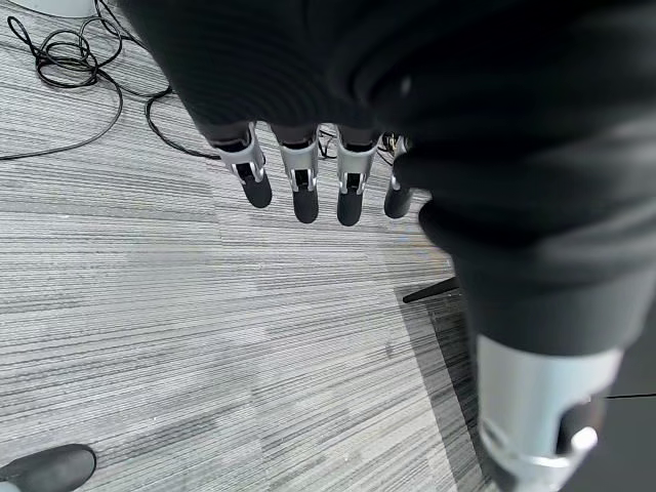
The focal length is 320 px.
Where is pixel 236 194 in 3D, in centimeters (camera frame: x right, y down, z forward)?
(-23.4, -16.9, 76.4)

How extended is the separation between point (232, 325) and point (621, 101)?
68.4 cm

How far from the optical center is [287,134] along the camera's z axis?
13.2 centimetres

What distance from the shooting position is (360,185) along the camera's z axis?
6.78 inches

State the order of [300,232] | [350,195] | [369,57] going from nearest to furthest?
[369,57] < [350,195] < [300,232]

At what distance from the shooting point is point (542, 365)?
0.06 metres

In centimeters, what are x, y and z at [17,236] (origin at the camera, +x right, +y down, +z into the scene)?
(-50.0, -4.6, 50.4)

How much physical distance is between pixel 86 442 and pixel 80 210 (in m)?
0.38

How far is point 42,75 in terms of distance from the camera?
1.950 ft

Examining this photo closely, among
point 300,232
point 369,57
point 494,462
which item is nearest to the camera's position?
point 369,57

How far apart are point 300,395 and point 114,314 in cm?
39.7

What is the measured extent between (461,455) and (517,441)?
3.696 ft

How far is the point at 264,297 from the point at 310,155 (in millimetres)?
604

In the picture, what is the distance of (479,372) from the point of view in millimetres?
83

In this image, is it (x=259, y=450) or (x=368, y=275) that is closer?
(x=259, y=450)

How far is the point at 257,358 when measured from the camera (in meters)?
0.67

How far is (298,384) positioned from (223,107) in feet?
2.31

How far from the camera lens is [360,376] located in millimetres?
826

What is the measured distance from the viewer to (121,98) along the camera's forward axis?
0.67 metres

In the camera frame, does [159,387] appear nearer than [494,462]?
No

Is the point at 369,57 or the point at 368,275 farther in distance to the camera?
the point at 368,275

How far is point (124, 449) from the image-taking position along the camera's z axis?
1.643 ft

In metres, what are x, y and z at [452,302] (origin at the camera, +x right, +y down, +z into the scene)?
(0.453, 0.145, 1.225)
